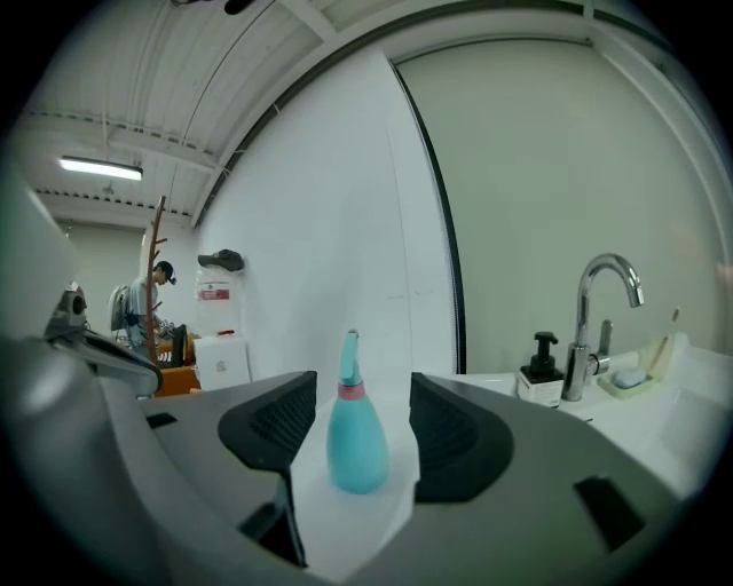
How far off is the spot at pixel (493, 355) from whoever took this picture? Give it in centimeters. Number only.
42.7
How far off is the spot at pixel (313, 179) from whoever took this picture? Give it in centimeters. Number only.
63.7
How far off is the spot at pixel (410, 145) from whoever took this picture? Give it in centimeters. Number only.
42.2
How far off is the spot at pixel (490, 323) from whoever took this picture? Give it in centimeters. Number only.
43.9
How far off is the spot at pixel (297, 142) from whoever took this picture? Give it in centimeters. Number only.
74.7
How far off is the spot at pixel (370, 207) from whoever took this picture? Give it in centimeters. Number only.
48.6
